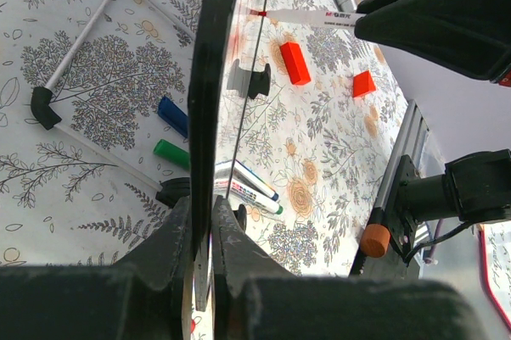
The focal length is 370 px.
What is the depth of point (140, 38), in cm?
29.1
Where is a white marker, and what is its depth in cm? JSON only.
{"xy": [253, 198], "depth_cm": 31.8}
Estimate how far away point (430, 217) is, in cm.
51.8
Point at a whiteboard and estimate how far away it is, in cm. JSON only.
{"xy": [502, 262], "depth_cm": 86.9}
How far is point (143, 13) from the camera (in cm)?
30.1
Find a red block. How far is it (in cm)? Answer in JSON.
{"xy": [298, 72], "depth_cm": 43.2}
